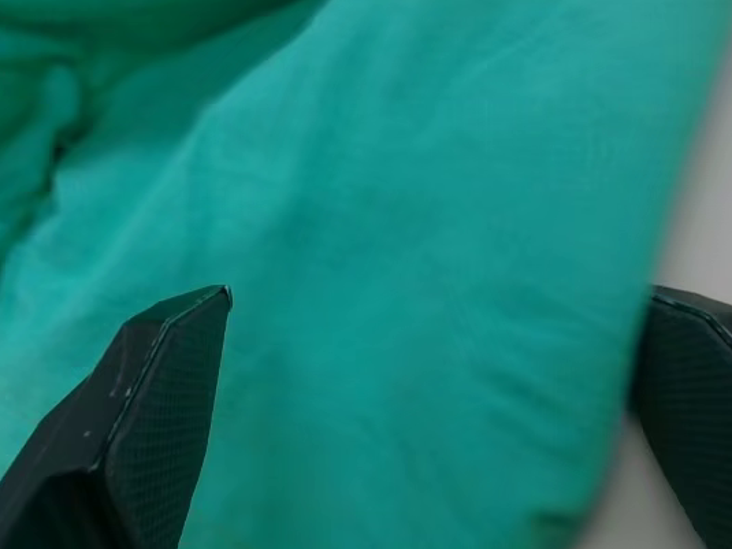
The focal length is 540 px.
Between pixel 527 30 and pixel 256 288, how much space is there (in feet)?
0.242

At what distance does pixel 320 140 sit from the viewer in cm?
11.5

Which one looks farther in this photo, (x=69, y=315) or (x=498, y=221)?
(x=69, y=315)

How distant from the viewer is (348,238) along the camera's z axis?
0.110 metres

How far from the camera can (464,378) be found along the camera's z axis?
90mm

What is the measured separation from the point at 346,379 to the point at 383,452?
0.049 ft

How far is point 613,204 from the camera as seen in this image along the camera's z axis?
8.5cm

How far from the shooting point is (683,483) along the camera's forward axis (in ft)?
0.253

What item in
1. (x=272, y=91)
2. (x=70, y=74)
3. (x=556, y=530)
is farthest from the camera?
(x=70, y=74)

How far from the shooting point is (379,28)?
11.2 centimetres

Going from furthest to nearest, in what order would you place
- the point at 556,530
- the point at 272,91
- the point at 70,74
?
the point at 70,74 > the point at 272,91 > the point at 556,530

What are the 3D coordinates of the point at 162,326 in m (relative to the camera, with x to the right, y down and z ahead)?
(-0.028, 0.007, 0.074)

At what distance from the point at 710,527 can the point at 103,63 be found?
185mm

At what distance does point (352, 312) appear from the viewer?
0.349 feet

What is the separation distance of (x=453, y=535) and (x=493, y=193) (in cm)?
5.7

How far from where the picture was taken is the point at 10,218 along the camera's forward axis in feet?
0.561

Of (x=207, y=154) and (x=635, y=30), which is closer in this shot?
(x=635, y=30)

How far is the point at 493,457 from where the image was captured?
84mm

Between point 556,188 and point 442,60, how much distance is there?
0.121 feet

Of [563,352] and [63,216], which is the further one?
[63,216]

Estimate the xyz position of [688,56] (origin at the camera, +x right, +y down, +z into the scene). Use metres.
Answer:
(0.053, -0.036, 0.087)

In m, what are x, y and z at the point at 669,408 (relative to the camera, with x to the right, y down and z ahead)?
(0.044, 0.019, 0.079)

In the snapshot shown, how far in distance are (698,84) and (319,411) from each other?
0.282ft
